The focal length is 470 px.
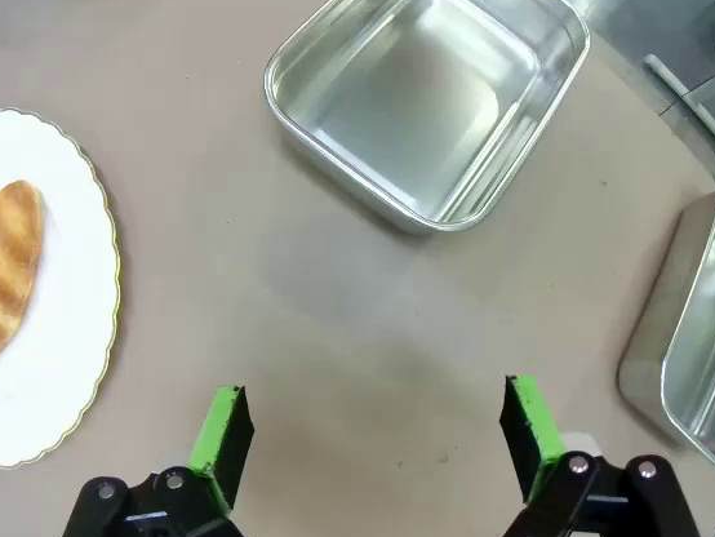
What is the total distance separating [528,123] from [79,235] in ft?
0.827

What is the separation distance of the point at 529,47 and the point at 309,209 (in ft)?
0.573

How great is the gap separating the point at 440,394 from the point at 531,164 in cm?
13.3

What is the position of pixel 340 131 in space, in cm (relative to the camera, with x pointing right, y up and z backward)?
(-0.9, 7.5, -24.8)

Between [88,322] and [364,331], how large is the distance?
144mm

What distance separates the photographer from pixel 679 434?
7.87 inches

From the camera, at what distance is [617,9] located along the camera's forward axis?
124.8 cm

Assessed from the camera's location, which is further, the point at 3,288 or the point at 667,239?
the point at 667,239

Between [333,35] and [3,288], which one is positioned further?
[333,35]

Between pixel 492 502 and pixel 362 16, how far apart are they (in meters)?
0.282

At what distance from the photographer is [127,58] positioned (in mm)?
236

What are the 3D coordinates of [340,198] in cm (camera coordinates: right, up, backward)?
(-0.9, 3.6, -24.2)

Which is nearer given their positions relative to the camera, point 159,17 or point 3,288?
point 3,288

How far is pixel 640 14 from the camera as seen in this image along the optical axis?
4.107 feet

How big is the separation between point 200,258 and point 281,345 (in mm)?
60

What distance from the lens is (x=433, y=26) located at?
0.260 meters

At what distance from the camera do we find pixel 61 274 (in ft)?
0.712

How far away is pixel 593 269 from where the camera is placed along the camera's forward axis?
9.51 inches

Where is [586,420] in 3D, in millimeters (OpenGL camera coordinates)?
(126, -83, -229)

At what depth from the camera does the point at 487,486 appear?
22.0 cm

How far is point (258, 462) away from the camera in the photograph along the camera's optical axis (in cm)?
21.9
